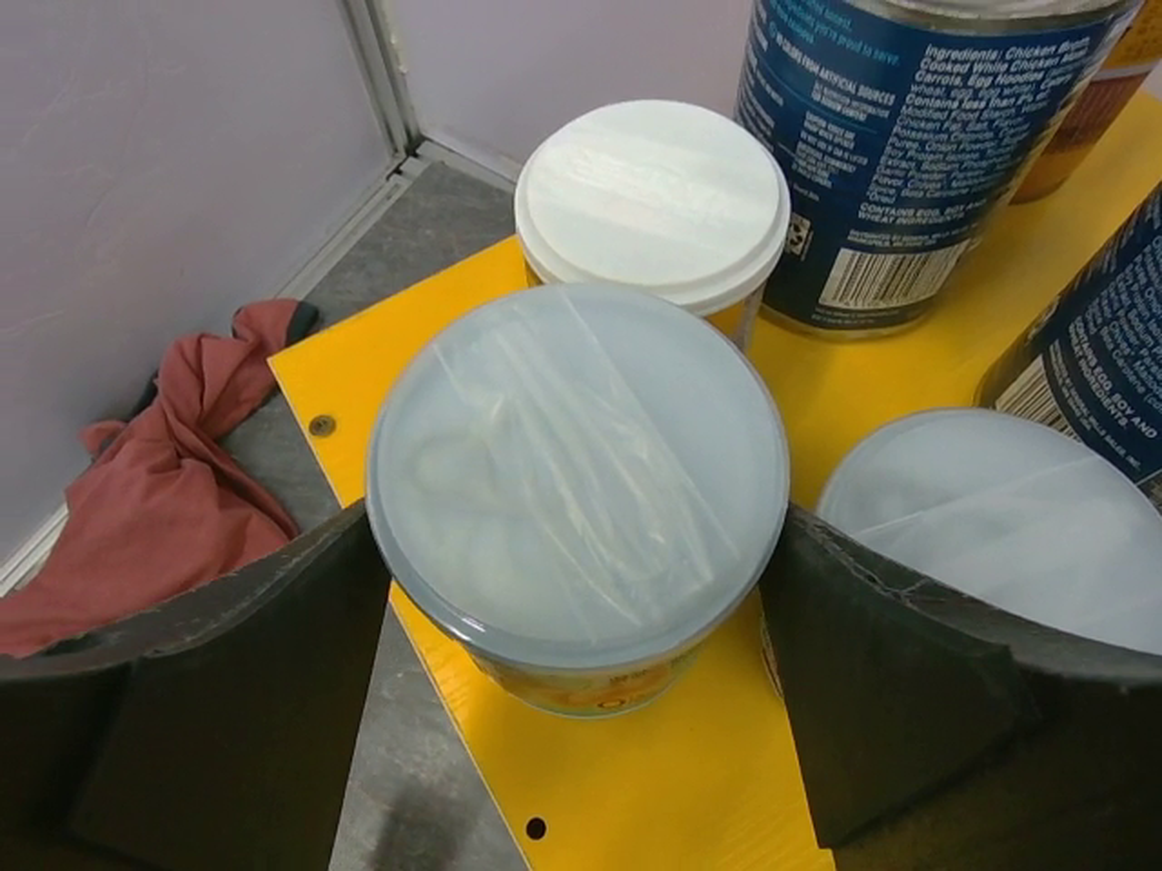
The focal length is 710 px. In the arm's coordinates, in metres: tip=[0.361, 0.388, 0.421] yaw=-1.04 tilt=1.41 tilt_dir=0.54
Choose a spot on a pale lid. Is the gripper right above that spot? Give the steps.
Pale lid: at (650, 195)
Going straight down, the gripper lands at: (572, 517)
Error right in the image ~ 0.019 m
Error up in the image ~ 0.072 m
Image right, in the arm's axes = (cos(yaw), sin(yaw)) = (cos(-1.04), sin(-1.04)) = (0.506, -0.862)
Image up, in the arm's axes = (-sin(yaw), cos(yaw)) = (0.862, 0.506)
Move = error right * image right + error up * image up = 0.019 * (0.506, -0.862) + 0.072 * (0.862, 0.506) = (0.072, 0.020) m
Target = tip + move = (0.361, 0.388) + (0.072, 0.020) = (0.433, 0.408) m
Length of the move = sqrt(0.072**2 + 0.020**2) = 0.075 m
Lined up (within 0.02 m)? 0.075 >= 0.02, so no
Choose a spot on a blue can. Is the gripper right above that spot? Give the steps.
Blue can: at (901, 113)
Going straight down, the gripper lands at: (572, 517)
Error right in the image ~ 0.075 m
Error up in the image ~ 0.081 m
Image right, in the arm's axes = (cos(yaw), sin(yaw)) = (cos(-1.04), sin(-1.04)) = (0.506, -0.862)
Image up, in the arm's axes = (-sin(yaw), cos(yaw)) = (0.862, 0.506)
Move = error right * image right + error up * image up = 0.075 * (0.506, -0.862) + 0.081 * (0.862, 0.506) = (0.108, -0.024) m
Target = tip + move = (0.361, 0.388) + (0.108, -0.024) = (0.469, 0.364) m
Length of the move = sqrt(0.108**2 + (-0.024)**2) = 0.111 m
Lined up (within 0.02 m)? 0.111 >= 0.02, so no
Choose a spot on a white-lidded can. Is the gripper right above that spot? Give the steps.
White-lidded can: at (990, 503)
Going straight down, the gripper lands at: (572, 517)
Error right in the image ~ 0.079 m
Error up in the image ~ -0.005 m
Image right, in the arm's axes = (cos(yaw), sin(yaw)) = (cos(-1.04), sin(-1.04)) = (0.506, -0.862)
Image up, in the arm's axes = (-sin(yaw), cos(yaw)) = (0.862, 0.506)
Move = error right * image right + error up * image up = 0.079 * (0.506, -0.862) + (-0.005) * (0.862, 0.506) = (0.036, -0.071) m
Target = tip + move = (0.361, 0.388) + (0.036, -0.071) = (0.397, 0.317) m
Length of the move = sqrt(0.036**2 + (-0.071)**2) = 0.080 m
Lined up (within 0.02 m)? 0.080 >= 0.02, so no
